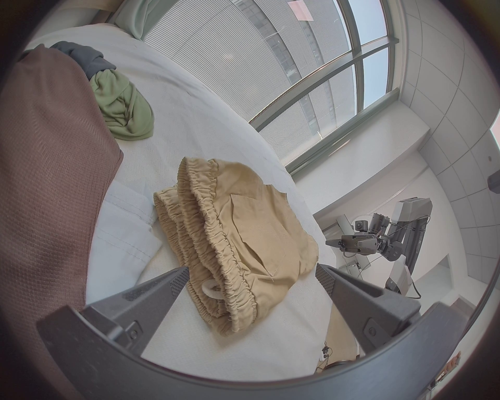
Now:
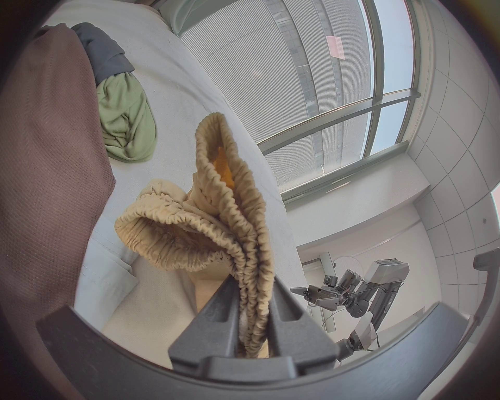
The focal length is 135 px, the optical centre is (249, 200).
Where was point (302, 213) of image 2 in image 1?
[309, 182]
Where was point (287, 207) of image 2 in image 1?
[294, 179]
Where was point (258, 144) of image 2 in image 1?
[250, 122]
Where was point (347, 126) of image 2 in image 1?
[333, 85]
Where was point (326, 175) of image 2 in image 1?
[324, 138]
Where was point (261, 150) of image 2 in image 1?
[254, 127]
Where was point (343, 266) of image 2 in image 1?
hidden
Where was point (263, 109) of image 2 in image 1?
[245, 87]
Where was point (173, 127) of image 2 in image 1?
[165, 111]
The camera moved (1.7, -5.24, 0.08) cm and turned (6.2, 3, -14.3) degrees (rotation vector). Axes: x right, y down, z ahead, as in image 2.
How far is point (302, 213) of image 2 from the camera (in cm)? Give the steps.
In image 1: (309, 182)
Lens distortion: small
With the camera's turn undone = (309, 182) rotated by (-6.2, -3, 14.3) degrees = (301, 211)
Parallax in y = 211 - 213 = -2 px, too small to triangulate
Depth ≈ 212.8 cm
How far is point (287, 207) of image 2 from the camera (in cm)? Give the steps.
In image 1: (294, 179)
Lens distortion: small
With the camera's turn undone = (294, 179) rotated by (-6.2, -3, 14.3) degrees = (288, 204)
Parallax in y = 204 - 207 = -3 px, too small to triangulate
Depth ≈ 226.2 cm
